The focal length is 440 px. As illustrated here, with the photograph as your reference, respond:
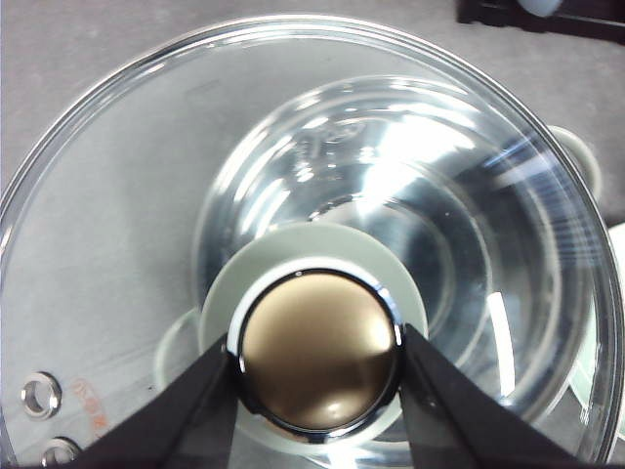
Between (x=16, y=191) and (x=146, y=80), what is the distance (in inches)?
2.44

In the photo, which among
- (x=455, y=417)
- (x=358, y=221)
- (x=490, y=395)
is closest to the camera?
(x=455, y=417)

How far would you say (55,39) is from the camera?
42.4 centimetres

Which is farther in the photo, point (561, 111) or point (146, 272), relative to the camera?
point (561, 111)

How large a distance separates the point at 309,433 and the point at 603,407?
0.424 feet

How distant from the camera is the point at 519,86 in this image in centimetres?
45.2

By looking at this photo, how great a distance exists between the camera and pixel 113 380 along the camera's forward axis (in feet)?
1.278

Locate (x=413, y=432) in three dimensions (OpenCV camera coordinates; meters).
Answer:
(0.019, 0.044, 0.098)

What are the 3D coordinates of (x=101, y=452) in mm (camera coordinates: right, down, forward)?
(-36, 35, 71)

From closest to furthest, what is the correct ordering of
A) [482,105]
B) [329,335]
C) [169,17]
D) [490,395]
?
[329,335] < [482,105] < [490,395] < [169,17]

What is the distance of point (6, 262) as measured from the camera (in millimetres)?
162

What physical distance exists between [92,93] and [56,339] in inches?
11.88

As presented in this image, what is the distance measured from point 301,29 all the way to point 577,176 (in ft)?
0.401

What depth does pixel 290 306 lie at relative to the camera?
109 millimetres

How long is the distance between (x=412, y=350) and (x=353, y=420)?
0.022 metres

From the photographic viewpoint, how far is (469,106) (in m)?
0.185

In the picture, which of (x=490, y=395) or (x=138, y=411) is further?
(x=490, y=395)

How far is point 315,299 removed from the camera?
109 millimetres

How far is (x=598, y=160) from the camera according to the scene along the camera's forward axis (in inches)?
17.41

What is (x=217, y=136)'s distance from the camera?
422 mm

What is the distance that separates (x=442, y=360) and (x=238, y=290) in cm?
5.8

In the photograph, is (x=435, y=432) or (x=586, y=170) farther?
(x=586, y=170)

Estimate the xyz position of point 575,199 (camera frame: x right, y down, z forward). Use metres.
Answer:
(0.101, -0.014, 0.179)
